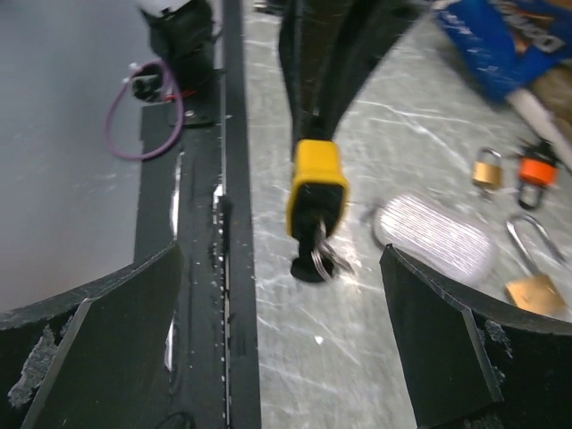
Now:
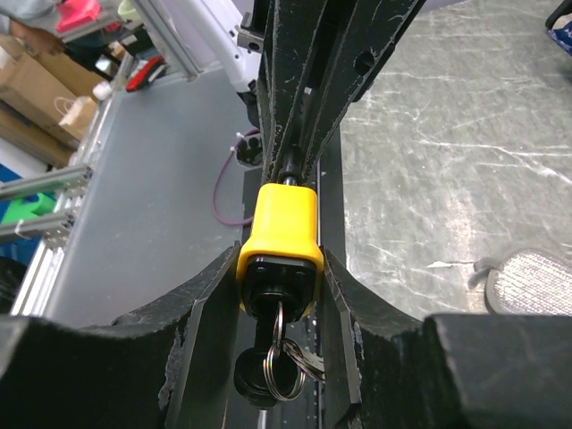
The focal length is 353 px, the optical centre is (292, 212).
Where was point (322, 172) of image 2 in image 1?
[227, 115]
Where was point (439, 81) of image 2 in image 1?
hidden
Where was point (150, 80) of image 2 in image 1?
out of view
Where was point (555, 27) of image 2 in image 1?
[434, 7]
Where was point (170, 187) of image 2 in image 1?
[45, 117]
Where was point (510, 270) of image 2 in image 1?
[392, 208]
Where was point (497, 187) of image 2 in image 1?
[384, 139]
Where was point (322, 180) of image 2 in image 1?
[227, 123]
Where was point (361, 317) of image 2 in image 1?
on the gripper
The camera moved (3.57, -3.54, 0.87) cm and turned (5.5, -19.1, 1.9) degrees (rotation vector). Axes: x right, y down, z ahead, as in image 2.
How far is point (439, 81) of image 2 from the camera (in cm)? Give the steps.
Match in image 1: hidden, so can't triangulate
Depth by eye ≈ 56.7 cm
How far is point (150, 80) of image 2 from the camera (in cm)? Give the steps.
Match in image 1: out of view, so can't triangulate
Depth by eye ≈ 86.1 cm
